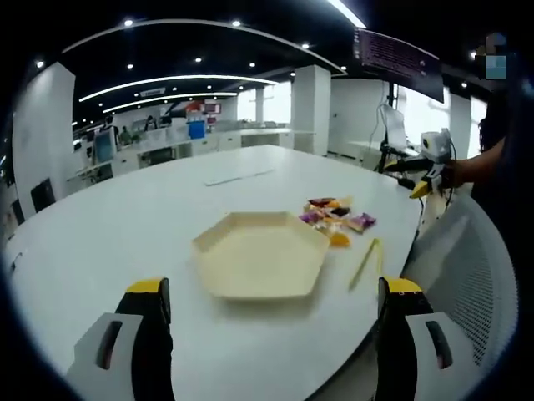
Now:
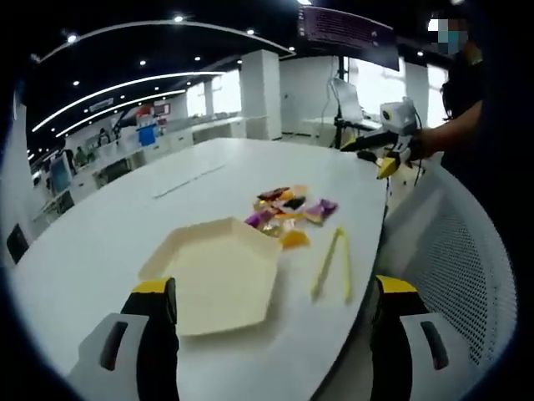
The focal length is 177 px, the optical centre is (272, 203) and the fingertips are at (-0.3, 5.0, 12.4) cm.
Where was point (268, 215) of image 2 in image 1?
[316, 217]
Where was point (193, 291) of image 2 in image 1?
[243, 265]
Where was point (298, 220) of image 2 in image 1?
[343, 225]
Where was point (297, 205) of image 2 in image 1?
[343, 214]
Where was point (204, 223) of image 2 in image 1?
[260, 212]
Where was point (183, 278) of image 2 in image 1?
[234, 254]
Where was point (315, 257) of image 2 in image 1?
[354, 258]
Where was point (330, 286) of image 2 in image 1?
[363, 284]
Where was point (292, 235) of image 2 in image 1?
[336, 236]
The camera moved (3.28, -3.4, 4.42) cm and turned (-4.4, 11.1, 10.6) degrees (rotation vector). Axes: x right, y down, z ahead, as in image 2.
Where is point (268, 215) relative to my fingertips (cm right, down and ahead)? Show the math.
Match in image 1: (316, 217)
Lens distortion: small
Without the rotation = (316, 217) rotated by (4.4, -11.1, -10.6) degrees = (281, 198)
Parallax in y = 198 − 215 = -17 px
Pixels from centre = 198 − 203 = -5 px
Depth = (focal length × move down − pixels from centre × move ahead) / parallax = (177 × (-3.4) − (-5) × 4.42) / (-17) = (-601.8 − (-22.1)) / (-17) = -579.7 / (-17) = 34.1 cm
Right of the camera = (x − centre x) × depth / focal length = (268 − 272) × 34.1 / 177 = -0.8 cm
Down from the camera = (y − centre y) × depth / focal length = (215 − 203) × 34.1 / 177 = 2.3 cm
From the fingertips = (right, down, depth) − fingertips = (-0.8, 2.3, 34.1) − (-0.3, 5.0, 12.4) = (-0.5, -2.7, 21.7) cm
Between the fingers? no
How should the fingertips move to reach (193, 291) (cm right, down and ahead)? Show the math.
Match in image 1: (243, 265)
Lens distortion: too large to triangulate
Depth ≈ 20.8 cm
Right of the camera ≈ -11.1 cm
Down from the camera ≈ 12.3 cm
From the fingertips = (right, down, depth) − fingertips = (-11.1, 12.3, 20.8) − (-0.3, 5.0, 12.4) = (-10.8, 7.3, 8.4) cm
Between the fingers? no
